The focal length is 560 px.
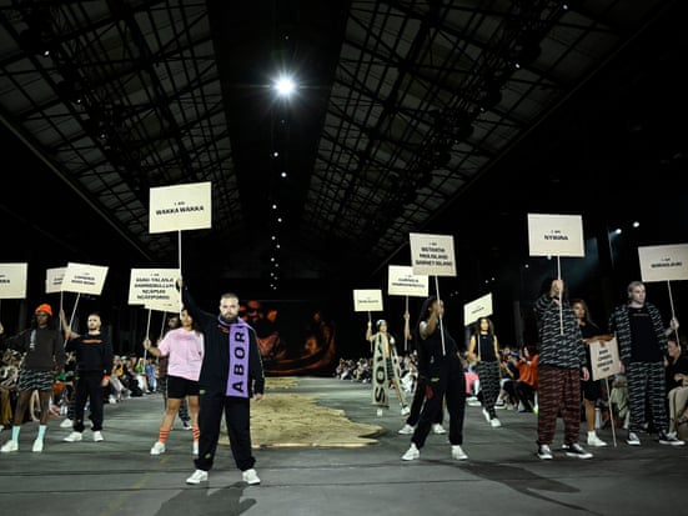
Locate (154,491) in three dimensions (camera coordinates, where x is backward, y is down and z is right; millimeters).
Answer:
(-4058, 1696, -1380)

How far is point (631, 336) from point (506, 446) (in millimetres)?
1903

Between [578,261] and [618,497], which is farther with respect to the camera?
[578,261]

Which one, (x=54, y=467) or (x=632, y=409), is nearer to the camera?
(x=54, y=467)

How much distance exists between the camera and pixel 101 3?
1179 centimetres

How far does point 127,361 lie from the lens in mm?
18109

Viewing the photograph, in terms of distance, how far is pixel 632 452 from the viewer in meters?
5.67

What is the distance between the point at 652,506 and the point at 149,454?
4.68 metres

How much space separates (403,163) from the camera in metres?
21.2

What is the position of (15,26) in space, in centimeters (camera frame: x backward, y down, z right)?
(-1077, -449, -638)

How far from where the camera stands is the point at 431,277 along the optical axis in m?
27.2

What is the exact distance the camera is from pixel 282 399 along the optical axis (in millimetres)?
14085

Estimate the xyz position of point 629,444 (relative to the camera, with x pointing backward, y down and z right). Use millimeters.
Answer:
(-6238, 2025, 3109)

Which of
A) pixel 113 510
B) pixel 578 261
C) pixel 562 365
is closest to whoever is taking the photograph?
pixel 113 510

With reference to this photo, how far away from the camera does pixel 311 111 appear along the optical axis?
19.7m

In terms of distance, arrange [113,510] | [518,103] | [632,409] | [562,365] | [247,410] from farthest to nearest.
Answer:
[518,103]
[632,409]
[562,365]
[247,410]
[113,510]

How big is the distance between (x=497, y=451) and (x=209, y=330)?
131 inches

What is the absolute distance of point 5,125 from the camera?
12.2 m

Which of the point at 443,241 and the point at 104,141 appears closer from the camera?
the point at 443,241

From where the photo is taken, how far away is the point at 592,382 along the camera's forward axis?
635 centimetres

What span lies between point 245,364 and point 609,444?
14.3 feet

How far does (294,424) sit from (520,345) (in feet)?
45.9

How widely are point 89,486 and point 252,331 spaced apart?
5.56 feet
